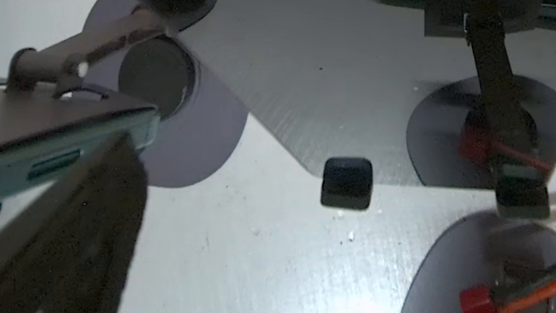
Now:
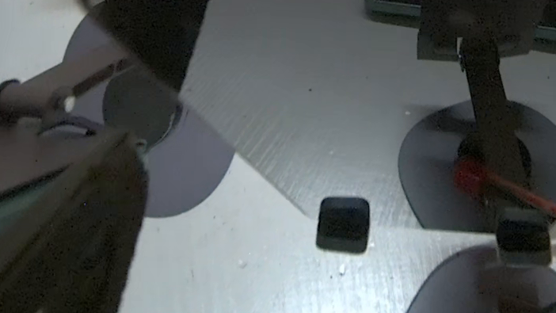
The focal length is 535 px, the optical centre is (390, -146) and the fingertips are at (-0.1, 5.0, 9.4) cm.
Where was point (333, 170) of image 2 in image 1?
[342, 142]
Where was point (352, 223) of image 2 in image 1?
[354, 181]
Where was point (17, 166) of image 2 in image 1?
[33, 121]
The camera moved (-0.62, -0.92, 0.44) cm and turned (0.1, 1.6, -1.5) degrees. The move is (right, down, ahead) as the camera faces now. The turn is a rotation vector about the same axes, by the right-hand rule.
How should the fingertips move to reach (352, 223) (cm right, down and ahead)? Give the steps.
Match in image 1: (354, 181)
Lens distortion: small
With the camera's turn undone = (354, 181) rotated by (-0.1, -1.6, 1.5) degrees = (330, 182)
Shift in y = 182 - 223 = -41 px
Pixels from centre = 182 - (-146) = 328 px
Depth = (focal length * move down - pixels from centre * move ahead) / shift = (535 * (-0.92) - 328 * 0.44) / (-41) = (-492.2 - 144.32) / (-41) = -636.52 / (-41) = 15.5 cm
Right of the camera ~ -1.1 cm
Down from the camera ~ 10.0 cm
Offset = (right, down, depth) - fingertips = (-1.1, 10.0, 15.5) - (-0.1, 5.0, 9.4) = (-1.0, 5.0, 6.1) cm
Between the fingers? no
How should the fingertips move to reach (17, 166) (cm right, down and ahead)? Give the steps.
Match in image 1: (33, 121)
Lens distortion: small
With the camera's turn undone = (33, 121) rotated by (-0.1, -1.6, 1.5) degrees = (4, 118)
Shift in y = 118 - 166 = -48 px
Pixels from centre = 118 - (-146) = 264 px
Depth = (focal length * move down - pixels from centre * move ahead) / shift = (535 * (-0.92) - 264 * 0.44) / (-48) = (-492.2 - 116.16) / (-48) = -608.36 / (-48) = 12.7 cm
Right of the camera ~ -8.9 cm
Down from the camera ~ 7.0 cm
Offset = (right, down, depth) - fingertips = (-8.9, 7.0, 12.7) - (-0.1, 5.0, 9.4) = (-8.8, 2.0, 3.3) cm
Between the fingers? no
